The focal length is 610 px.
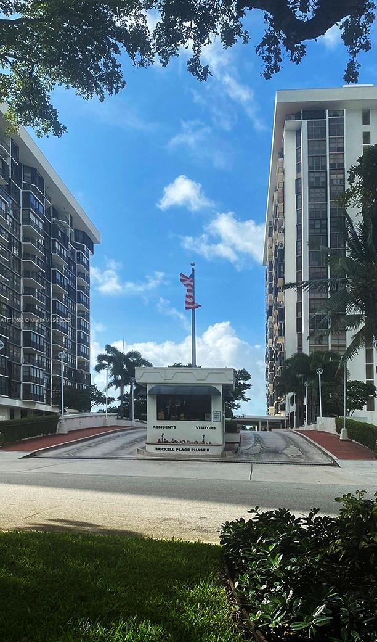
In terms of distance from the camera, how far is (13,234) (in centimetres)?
6744

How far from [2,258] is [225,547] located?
203ft

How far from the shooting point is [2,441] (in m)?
31.1

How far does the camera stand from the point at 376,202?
16375 millimetres

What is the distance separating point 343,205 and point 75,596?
47.8 feet

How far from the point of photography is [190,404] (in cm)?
3012

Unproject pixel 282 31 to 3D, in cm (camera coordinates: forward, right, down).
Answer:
(618, 96, -295)

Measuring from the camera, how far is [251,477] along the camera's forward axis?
19.1 m

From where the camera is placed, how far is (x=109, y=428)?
169ft

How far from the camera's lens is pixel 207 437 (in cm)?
2970

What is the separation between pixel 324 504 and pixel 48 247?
237ft

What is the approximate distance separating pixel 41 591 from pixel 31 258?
7114 cm

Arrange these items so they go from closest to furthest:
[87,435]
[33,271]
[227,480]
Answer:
[227,480], [87,435], [33,271]

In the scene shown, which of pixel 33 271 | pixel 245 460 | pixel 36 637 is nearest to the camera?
pixel 36 637

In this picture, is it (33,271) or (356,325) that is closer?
(356,325)

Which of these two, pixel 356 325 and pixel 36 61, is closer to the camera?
pixel 36 61

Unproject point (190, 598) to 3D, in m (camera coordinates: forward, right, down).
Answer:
(4.40, 0.01, 2.01)

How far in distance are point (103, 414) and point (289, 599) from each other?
5404 centimetres

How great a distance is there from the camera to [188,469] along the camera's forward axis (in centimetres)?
2200

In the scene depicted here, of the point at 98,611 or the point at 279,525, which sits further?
the point at 279,525

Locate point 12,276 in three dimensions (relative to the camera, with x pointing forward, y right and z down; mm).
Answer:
(66562, -19380, -4870)

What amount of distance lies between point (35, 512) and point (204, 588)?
6.26 metres

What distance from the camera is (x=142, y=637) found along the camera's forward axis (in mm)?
3562
